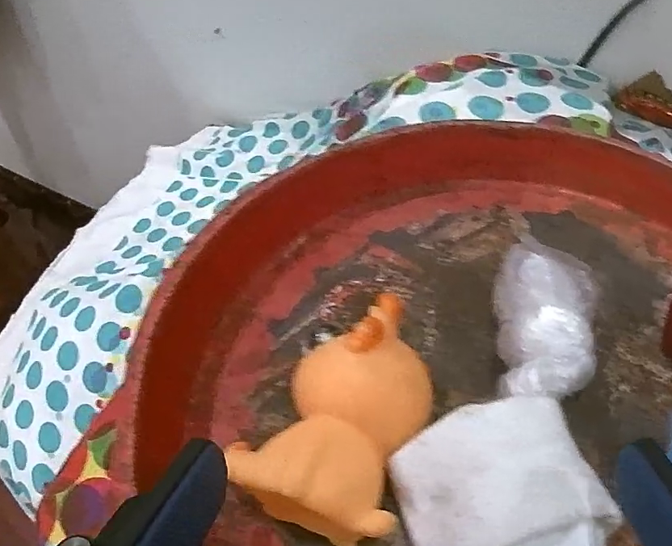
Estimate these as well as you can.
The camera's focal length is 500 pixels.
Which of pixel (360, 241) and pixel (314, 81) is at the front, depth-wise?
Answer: pixel (360, 241)
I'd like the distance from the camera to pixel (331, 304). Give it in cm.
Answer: 23.5
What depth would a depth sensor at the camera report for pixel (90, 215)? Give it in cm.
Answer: 125.7
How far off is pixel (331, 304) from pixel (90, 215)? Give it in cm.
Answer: 124.3
